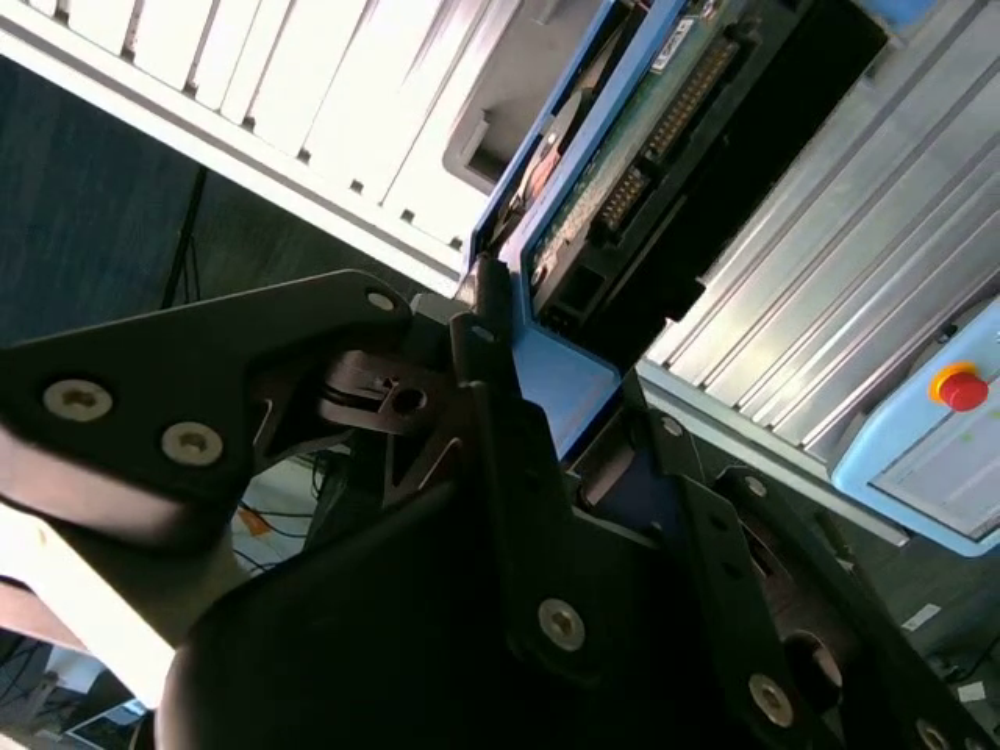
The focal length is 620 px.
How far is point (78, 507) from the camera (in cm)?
6.6
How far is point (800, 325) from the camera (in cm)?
48.8
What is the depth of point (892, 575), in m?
1.833
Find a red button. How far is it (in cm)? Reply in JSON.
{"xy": [963, 391], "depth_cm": 44.9}
